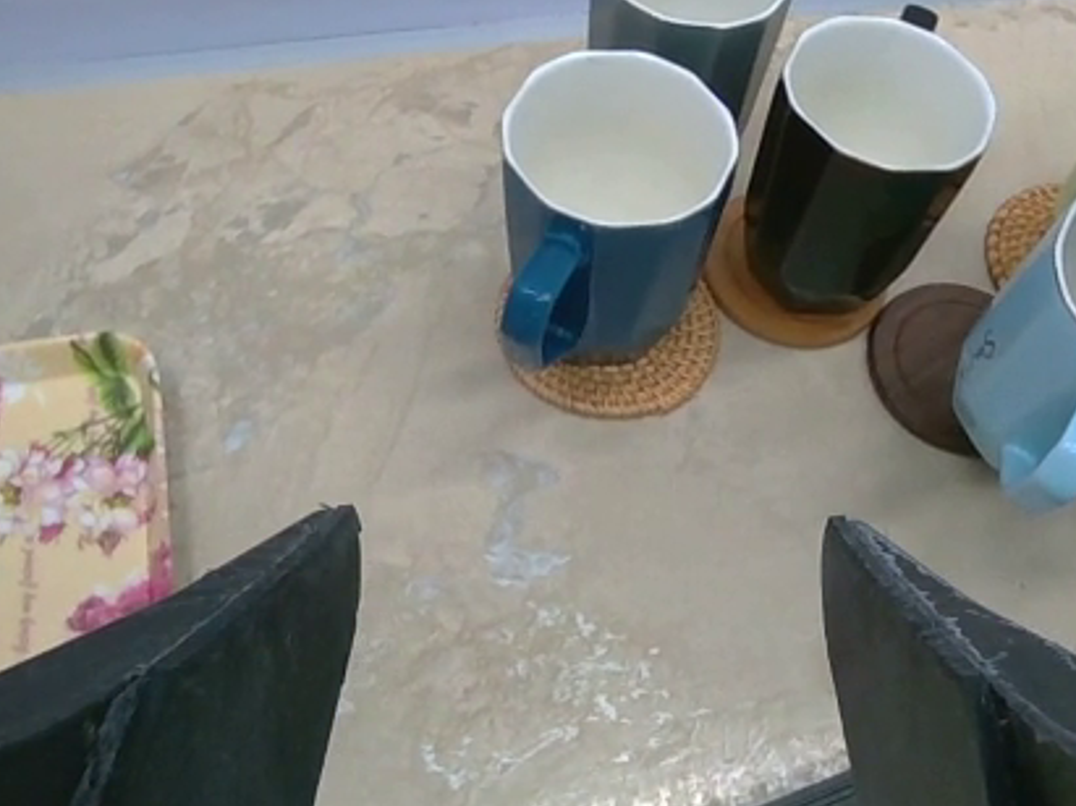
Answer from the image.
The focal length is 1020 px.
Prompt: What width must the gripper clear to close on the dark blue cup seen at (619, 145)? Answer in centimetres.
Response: It's about 7.4 cm across.

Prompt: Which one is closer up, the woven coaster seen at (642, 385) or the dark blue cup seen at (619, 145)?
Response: Should be the dark blue cup.

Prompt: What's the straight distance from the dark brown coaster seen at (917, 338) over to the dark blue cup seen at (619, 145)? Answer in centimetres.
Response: They're about 18.0 cm apart.

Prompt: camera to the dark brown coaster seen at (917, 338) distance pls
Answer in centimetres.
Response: Its depth is about 46.9 cm.

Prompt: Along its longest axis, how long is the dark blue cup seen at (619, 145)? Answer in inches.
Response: I'd guess 4.6 in.

